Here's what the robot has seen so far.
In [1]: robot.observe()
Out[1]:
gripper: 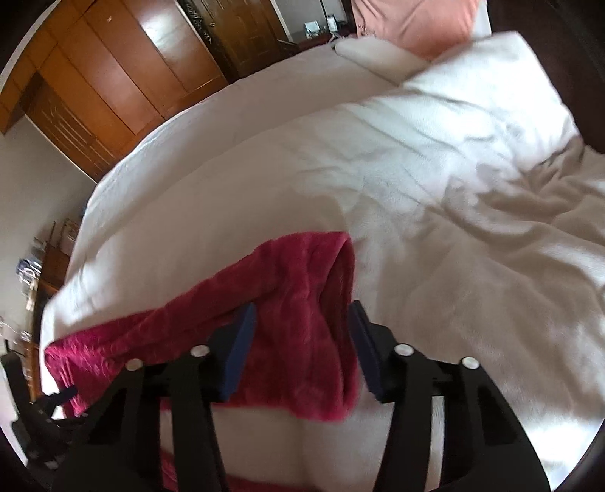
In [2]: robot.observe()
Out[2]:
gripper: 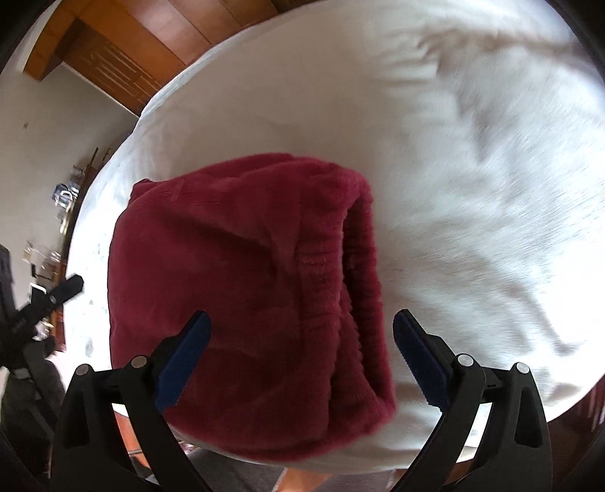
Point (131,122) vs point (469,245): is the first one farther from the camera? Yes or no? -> yes
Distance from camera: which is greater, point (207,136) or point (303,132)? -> point (207,136)
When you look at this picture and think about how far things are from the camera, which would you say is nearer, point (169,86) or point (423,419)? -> point (423,419)
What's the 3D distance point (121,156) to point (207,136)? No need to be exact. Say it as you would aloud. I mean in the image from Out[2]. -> four hundred twenty-nine millimetres
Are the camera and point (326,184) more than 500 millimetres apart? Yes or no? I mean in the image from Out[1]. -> no
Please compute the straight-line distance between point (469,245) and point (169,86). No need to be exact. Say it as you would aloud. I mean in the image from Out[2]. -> one thousand seven hundred millimetres
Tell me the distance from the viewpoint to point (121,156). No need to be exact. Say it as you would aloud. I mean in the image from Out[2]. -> four hundred ninety-three millimetres
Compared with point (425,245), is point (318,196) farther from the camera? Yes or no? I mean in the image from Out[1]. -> yes
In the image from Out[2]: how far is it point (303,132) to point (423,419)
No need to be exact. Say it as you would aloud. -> two hundred ninety-five millimetres
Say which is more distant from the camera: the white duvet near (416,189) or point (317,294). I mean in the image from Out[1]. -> the white duvet near (416,189)
